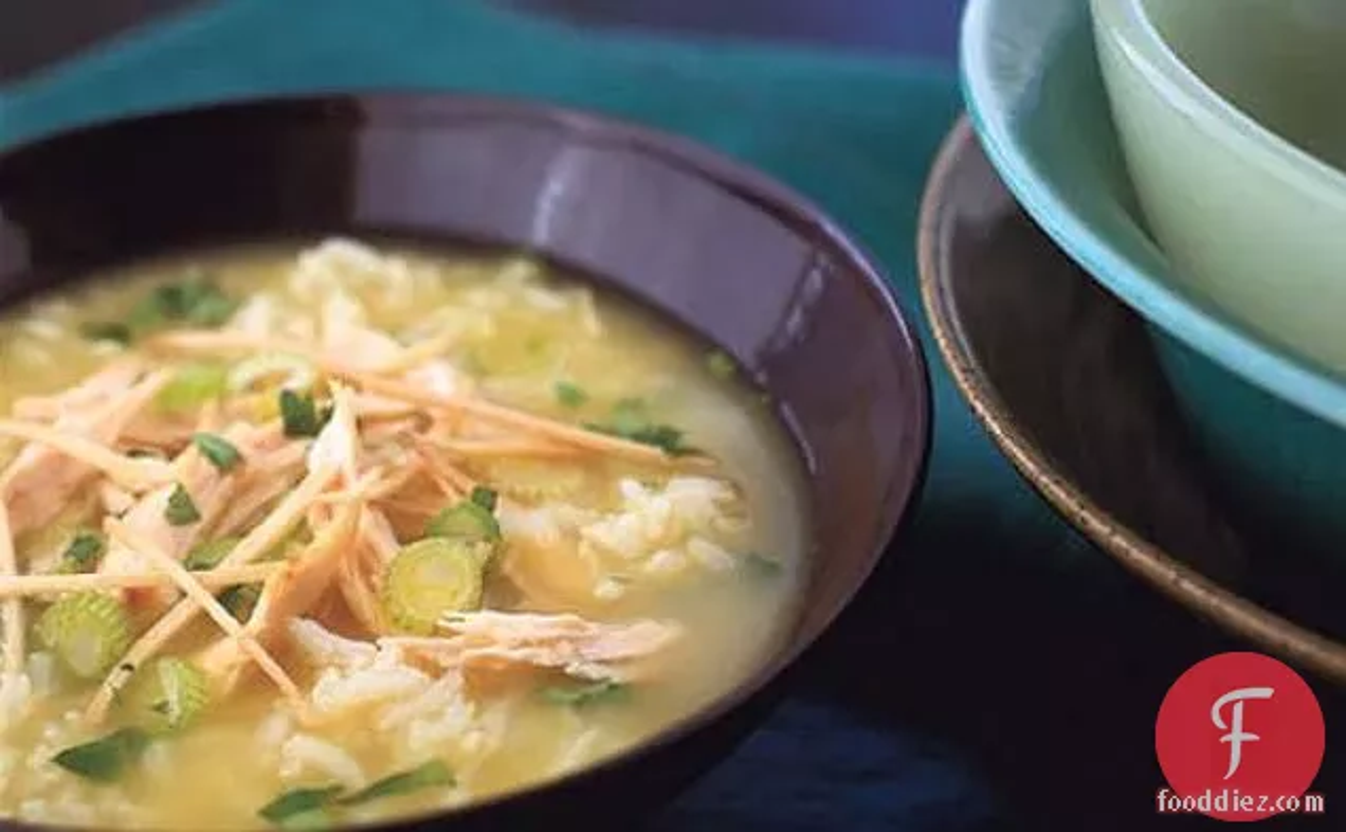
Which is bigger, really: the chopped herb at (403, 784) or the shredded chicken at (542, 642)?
The shredded chicken is the bigger object.
